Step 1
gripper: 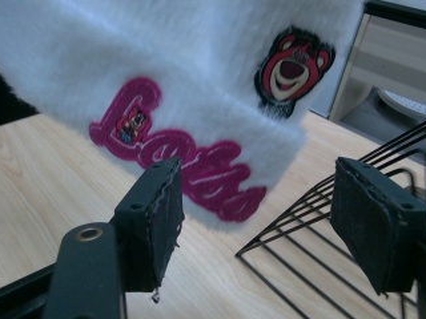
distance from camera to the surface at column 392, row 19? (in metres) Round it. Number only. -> 0.88
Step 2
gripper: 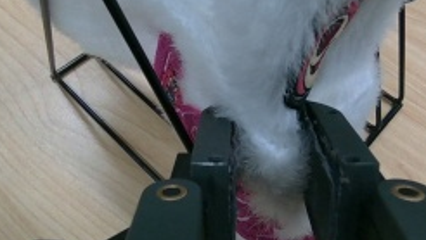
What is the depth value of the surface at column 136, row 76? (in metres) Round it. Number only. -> 0.27
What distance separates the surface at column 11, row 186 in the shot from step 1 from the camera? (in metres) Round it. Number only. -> 0.39
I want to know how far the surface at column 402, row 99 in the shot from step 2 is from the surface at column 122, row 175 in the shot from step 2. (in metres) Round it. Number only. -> 0.20
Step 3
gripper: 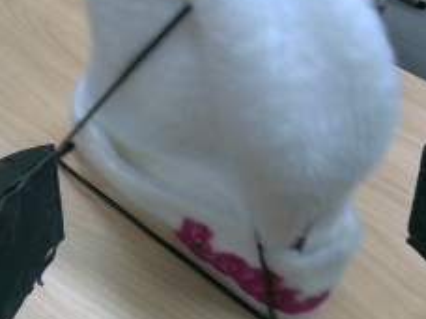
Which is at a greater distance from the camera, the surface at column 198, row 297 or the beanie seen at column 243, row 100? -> surface at column 198, row 297
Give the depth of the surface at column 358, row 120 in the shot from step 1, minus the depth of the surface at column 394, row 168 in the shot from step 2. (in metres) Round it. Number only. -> 1.42
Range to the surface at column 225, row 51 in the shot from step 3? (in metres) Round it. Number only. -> 0.14
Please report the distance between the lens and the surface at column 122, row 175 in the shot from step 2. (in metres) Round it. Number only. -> 0.24
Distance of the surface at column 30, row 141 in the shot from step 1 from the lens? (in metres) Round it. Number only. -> 0.46
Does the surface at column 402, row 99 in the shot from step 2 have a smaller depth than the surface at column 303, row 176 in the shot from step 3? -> no
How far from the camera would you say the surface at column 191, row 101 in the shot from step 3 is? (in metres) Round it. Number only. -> 0.18
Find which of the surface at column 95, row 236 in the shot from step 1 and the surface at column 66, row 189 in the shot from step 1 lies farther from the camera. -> surface at column 66, row 189 in the shot from step 1
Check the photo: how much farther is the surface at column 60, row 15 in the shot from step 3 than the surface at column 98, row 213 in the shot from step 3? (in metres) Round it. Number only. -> 0.12
